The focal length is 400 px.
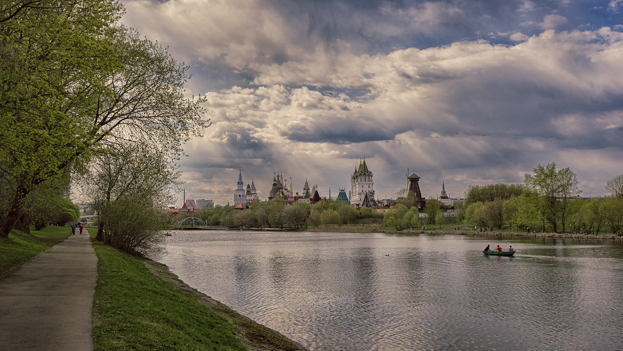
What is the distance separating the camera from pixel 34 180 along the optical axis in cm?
2067

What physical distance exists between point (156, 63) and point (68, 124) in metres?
14.3

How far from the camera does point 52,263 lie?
945 inches

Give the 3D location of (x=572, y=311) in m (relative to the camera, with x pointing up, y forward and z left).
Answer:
(-8.21, 24.08, -15.78)

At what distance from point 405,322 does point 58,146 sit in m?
18.9

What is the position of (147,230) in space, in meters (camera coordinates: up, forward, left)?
(-5.35, 38.81, 15.94)

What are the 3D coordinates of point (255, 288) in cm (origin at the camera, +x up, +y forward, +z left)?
(-876, 3103, 438)

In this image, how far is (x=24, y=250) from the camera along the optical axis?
27.9 meters

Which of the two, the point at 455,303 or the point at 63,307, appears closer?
the point at 63,307

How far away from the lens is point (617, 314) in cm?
2333

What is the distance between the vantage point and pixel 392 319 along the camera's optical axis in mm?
22500

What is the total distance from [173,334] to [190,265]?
33899 mm

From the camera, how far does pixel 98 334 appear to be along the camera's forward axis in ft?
37.1

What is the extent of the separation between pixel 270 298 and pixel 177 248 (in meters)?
48.9

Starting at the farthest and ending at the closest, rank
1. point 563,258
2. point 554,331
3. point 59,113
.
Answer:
1. point 563,258
2. point 554,331
3. point 59,113

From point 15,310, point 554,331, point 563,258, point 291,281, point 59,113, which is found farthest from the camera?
point 563,258

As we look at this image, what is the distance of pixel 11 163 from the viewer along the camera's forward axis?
770 inches

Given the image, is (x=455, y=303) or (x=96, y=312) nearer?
(x=96, y=312)

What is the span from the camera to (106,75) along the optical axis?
18016 mm

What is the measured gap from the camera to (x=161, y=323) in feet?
47.0

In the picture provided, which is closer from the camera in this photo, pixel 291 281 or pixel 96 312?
pixel 96 312

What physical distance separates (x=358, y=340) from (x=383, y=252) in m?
41.5

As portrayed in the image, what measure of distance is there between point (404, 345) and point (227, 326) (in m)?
8.00
